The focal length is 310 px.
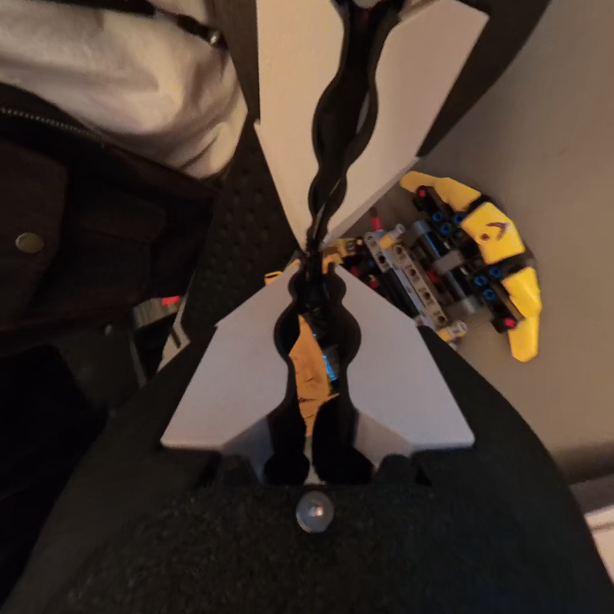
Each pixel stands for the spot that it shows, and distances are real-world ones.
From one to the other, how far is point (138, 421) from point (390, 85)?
116 mm

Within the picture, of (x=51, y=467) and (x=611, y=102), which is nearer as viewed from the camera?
(x=611, y=102)

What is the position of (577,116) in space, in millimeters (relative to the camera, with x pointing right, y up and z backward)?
(118, 83, -127)

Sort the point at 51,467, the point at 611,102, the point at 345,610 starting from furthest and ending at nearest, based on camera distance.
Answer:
1. the point at 51,467
2. the point at 611,102
3. the point at 345,610

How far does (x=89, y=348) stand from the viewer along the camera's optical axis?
108.0 centimetres

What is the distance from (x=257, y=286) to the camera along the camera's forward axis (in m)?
0.312

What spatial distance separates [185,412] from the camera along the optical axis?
0.072 m

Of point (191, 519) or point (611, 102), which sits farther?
point (611, 102)

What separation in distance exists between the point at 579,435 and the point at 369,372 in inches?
5.90

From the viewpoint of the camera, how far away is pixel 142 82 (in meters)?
0.245

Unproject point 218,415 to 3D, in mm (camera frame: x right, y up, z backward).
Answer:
(-20, -24, -70)

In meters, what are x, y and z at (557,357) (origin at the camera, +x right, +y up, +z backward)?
(0.128, -0.025, -0.151)

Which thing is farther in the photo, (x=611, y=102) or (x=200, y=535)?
(x=611, y=102)

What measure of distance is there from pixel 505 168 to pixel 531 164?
0.011 metres

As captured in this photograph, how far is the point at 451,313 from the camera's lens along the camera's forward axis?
161mm

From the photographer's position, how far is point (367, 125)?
11.1cm

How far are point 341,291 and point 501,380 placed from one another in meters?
0.126

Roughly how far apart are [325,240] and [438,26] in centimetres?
8.3

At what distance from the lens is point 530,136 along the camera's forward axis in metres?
0.140

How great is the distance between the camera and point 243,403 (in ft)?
0.240

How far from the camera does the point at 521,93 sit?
13.9 cm

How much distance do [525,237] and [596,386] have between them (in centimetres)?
7.9

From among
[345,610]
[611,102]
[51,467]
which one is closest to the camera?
[345,610]
